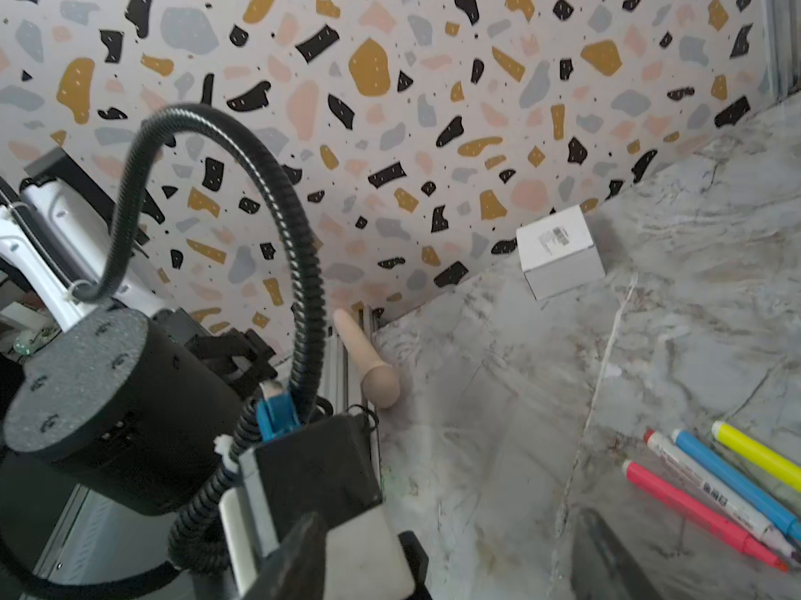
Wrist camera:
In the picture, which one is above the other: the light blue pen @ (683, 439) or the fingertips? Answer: the light blue pen @ (683, 439)
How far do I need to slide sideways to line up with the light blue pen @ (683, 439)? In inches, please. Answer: right 7.6 in
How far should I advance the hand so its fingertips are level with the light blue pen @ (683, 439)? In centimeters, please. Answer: about 23.6 cm
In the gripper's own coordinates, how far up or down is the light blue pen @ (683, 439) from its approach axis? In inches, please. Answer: down 8.4 in
